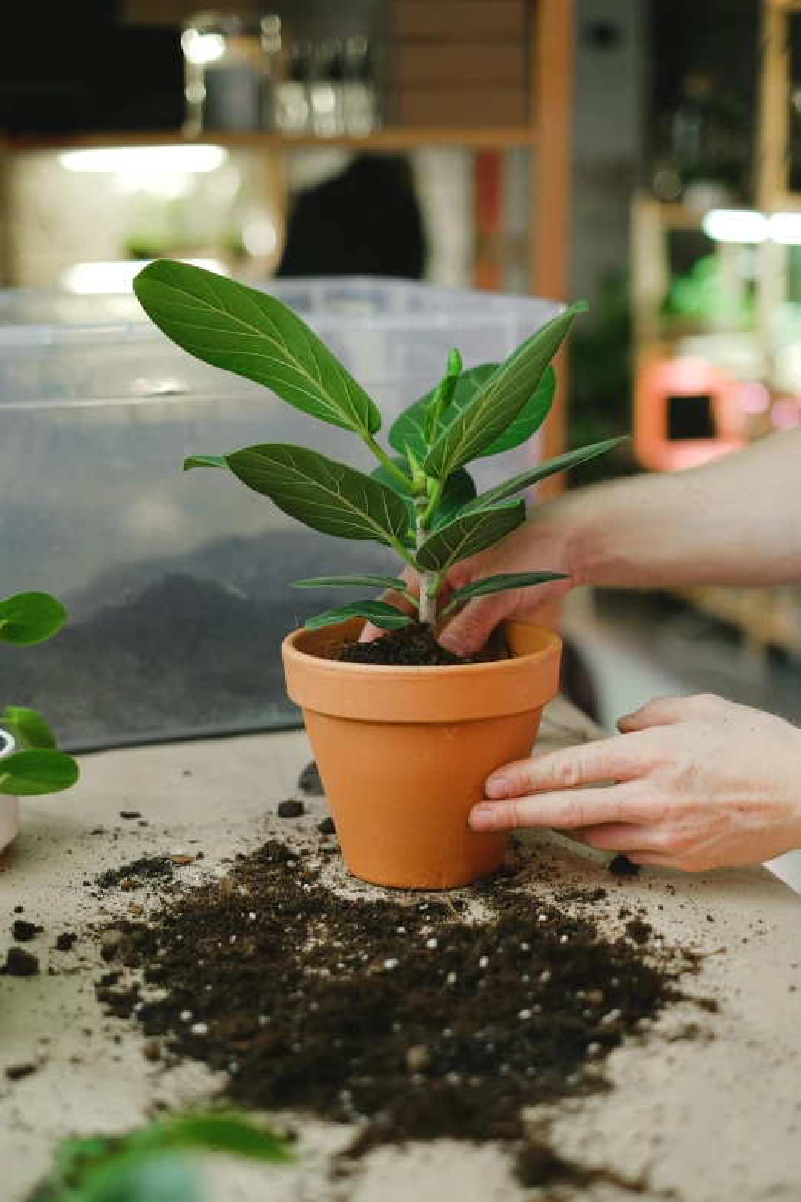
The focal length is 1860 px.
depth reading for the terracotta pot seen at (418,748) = 910 millimeters.
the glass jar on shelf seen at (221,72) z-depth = 2549 millimeters.
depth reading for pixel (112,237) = 2848 millimeters.
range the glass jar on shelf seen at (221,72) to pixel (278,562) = 1563 millimeters.
